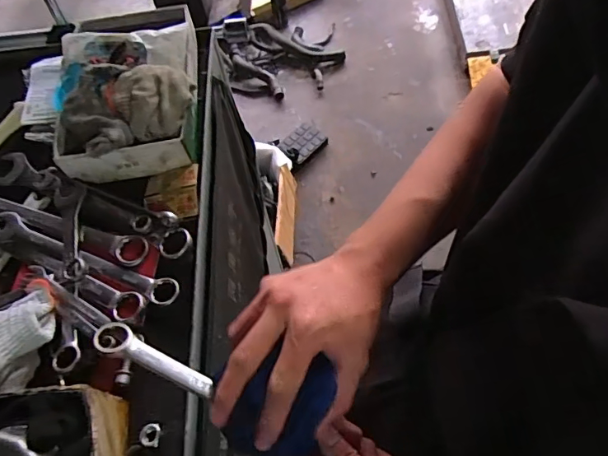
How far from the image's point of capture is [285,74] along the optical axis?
195.5 cm

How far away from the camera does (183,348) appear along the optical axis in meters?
0.449

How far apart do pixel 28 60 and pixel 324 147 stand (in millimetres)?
1186

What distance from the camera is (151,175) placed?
54.3 centimetres

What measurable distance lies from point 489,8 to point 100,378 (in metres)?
1.952

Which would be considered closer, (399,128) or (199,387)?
(199,387)

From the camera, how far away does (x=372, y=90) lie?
73.92 inches

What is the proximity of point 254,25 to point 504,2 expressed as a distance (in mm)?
1001

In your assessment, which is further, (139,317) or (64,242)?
(64,242)

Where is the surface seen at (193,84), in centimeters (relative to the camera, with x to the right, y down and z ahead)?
(-12.1, -15.8, 52.7)

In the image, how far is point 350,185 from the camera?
1.691 metres

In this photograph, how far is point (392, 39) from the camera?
198.8 centimetres

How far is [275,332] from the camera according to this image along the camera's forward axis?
1.075 ft

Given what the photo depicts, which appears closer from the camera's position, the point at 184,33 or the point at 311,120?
the point at 184,33

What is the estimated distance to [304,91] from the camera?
189.8 centimetres

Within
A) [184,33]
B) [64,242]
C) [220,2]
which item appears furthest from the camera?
[220,2]

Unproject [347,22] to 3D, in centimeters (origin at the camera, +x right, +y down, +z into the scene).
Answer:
(18.5, -87.7, 205.3)

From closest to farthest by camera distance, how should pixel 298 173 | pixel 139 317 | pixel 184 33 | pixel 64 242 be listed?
pixel 139 317
pixel 64 242
pixel 184 33
pixel 298 173

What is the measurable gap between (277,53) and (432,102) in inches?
26.41

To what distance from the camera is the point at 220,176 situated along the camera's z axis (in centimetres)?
58.5

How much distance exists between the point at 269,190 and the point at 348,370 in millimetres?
1139

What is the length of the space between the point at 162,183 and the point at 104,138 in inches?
2.92

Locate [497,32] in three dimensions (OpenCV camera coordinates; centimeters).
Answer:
(71.6, -72.5, 178.3)
